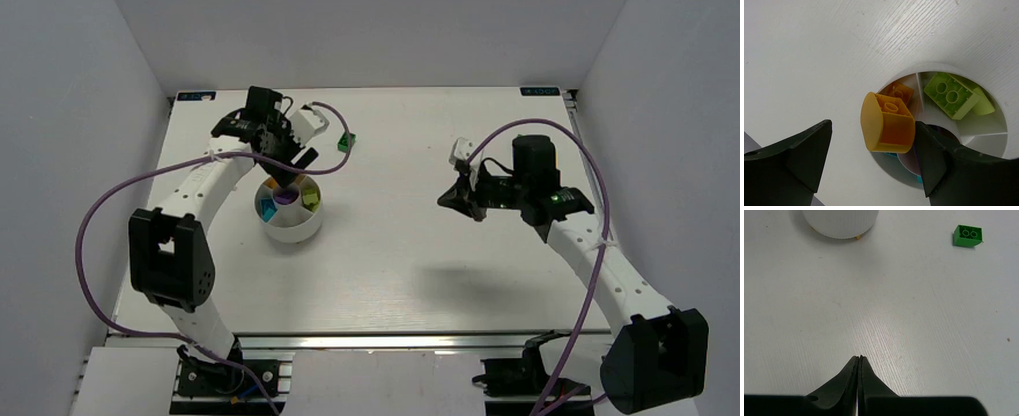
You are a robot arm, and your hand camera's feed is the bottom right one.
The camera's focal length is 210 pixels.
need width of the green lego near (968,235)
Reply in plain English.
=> Approximately 39 millimetres.
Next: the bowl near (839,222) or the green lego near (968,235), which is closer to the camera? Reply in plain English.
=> The bowl, I think.
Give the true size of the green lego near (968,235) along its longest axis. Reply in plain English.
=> About 57 millimetres.
